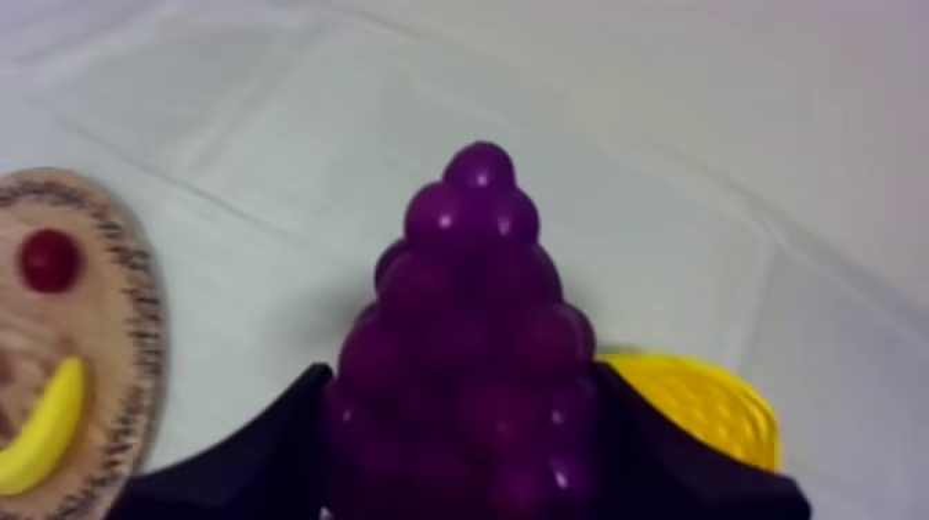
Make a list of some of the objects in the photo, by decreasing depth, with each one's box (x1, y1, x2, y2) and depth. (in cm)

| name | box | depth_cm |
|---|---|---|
| round wooden plate | [0, 167, 163, 520] | 30.9 |
| red ball | [18, 230, 82, 293] | 28.6 |
| yellow plastic basket | [599, 353, 781, 472] | 28.4 |
| yellow banana | [0, 357, 86, 495] | 25.9 |

